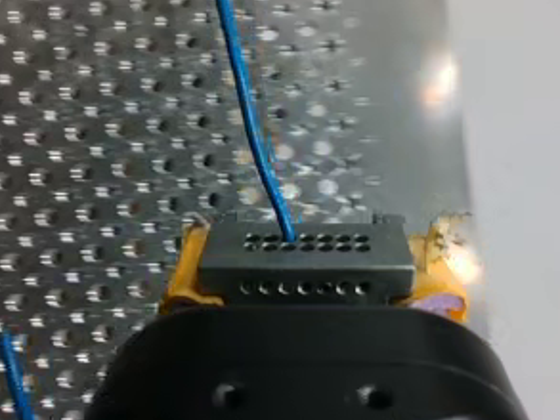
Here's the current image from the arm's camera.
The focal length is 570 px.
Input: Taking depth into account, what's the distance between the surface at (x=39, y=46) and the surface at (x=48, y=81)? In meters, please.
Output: 0.018
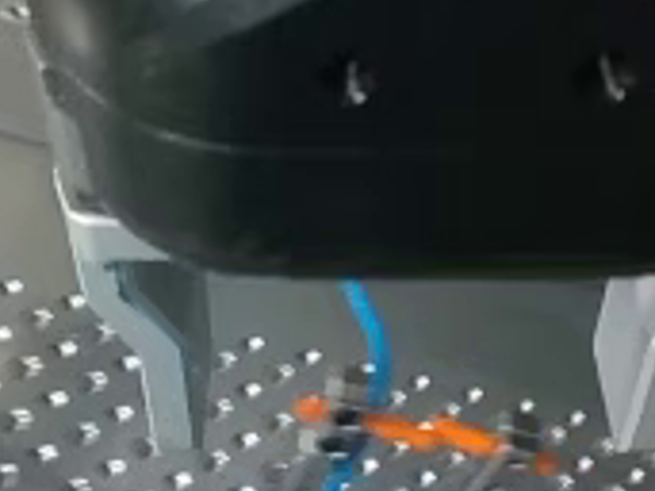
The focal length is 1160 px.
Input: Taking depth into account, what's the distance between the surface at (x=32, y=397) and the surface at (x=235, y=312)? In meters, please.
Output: 0.079
